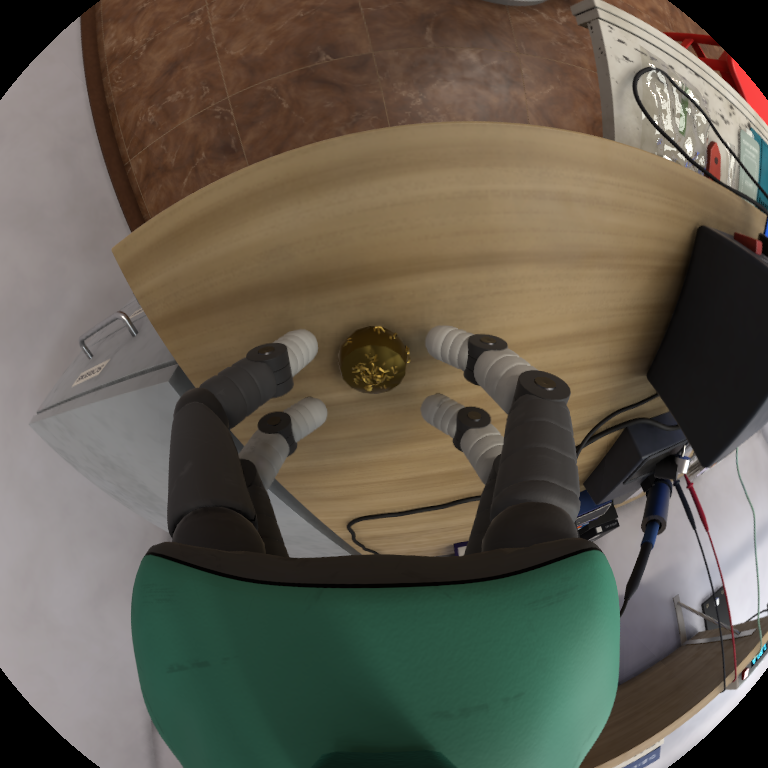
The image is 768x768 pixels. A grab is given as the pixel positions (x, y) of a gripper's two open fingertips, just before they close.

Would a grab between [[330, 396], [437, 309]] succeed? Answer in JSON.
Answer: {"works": true}

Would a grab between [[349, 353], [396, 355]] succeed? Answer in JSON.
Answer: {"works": false, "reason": "too_narrow"}

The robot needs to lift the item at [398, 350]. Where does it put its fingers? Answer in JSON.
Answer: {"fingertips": [[316, 355], [429, 354]]}

